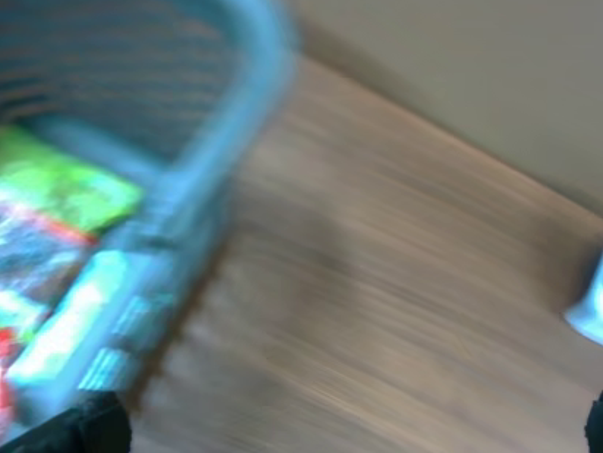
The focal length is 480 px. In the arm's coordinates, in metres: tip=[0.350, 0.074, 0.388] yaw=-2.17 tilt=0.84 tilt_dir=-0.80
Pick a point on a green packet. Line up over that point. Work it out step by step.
Green packet: pixel (75, 191)
Spot straight below the gripper: (267, 426)
Offset right in the image: about -0.198 m
Offset up in the image: about 0.203 m
Image right, in the arm's axes = (cos(yaw), sin(yaw)) = (cos(-2.17), sin(-2.17)) = (-0.564, -0.826)
Image up, in the arm's axes = (-sin(yaw), cos(yaw)) = (0.826, -0.564)
Move = offset right * image right + offset up * image up = -0.198 * (-0.564, -0.826) + 0.203 * (0.826, -0.564) = (0.279, 0.049) m
Goal = tip + move = (0.350, 0.074) + (0.279, 0.049) = (0.629, 0.123) m
Length of the move = sqrt(0.279^2 + 0.049^2) = 0.283 m
Lined up already (within 0.02 m)? 0.283 >= 0.02, so no
